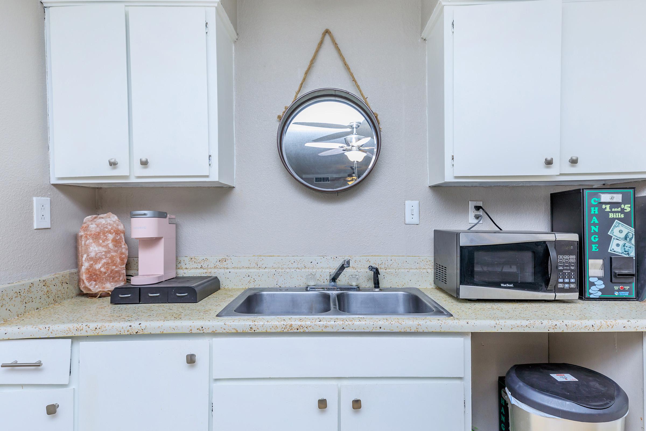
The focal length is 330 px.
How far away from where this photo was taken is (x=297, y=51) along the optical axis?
1.73 meters

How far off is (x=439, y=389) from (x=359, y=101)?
1319 millimetres

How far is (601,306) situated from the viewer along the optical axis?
1.32 meters

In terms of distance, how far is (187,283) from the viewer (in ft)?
4.83

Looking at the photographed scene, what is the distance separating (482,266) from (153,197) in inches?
64.1

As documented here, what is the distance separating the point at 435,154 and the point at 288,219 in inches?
31.7

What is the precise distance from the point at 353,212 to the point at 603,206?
108 centimetres

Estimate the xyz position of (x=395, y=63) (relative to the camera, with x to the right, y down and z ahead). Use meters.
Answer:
(0.38, -0.80, 1.73)

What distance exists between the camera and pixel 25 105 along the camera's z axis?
1.33 metres

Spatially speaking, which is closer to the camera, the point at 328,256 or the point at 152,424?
the point at 152,424

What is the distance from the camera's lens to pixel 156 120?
1.43 meters

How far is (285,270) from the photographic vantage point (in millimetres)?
1702

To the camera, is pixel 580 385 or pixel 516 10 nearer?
pixel 580 385

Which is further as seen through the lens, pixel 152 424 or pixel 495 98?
pixel 495 98

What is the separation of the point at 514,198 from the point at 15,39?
7.67ft

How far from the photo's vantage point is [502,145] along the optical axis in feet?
4.67

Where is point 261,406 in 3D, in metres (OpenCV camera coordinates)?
(-0.21, 0.65, 1.12)

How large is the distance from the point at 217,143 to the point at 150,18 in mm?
593

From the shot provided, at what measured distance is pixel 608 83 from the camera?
4.65ft

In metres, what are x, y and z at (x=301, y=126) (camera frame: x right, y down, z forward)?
(-0.11, -0.46, 1.70)

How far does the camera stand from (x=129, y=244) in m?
1.75
